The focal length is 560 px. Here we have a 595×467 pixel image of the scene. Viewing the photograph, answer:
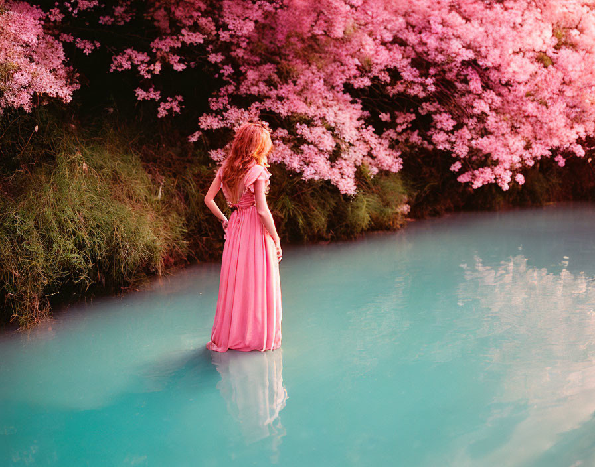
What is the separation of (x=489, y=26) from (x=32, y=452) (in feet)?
26.1

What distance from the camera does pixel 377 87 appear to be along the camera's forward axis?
9.53 meters

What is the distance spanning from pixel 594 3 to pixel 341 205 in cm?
565

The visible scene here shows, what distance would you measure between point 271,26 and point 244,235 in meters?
4.42

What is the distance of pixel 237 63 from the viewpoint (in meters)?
7.88

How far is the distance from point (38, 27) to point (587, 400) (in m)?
6.00

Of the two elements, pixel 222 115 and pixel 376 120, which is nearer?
pixel 222 115

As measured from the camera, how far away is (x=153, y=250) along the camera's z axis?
6051 mm

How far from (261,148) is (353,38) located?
4.39m

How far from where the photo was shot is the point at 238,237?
13.2 ft

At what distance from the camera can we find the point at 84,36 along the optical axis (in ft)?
24.9

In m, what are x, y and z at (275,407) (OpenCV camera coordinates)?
(-0.13, 1.01, 3.26)

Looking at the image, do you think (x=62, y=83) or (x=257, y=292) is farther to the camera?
(x=62, y=83)

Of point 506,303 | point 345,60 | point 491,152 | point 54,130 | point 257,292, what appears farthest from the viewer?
point 491,152

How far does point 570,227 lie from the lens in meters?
9.09

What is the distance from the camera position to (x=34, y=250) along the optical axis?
5027 mm

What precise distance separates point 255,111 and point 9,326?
402cm

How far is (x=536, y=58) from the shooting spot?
9.82m

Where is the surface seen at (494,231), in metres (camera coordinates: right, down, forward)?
(3.13, -0.03, 8.96)

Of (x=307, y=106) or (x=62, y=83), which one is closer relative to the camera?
(x=62, y=83)

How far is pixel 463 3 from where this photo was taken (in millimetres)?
8508

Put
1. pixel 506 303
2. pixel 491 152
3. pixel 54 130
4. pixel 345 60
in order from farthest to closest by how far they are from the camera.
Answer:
pixel 491 152, pixel 345 60, pixel 54 130, pixel 506 303

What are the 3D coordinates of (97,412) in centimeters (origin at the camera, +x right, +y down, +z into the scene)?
(-116, 103, 326)
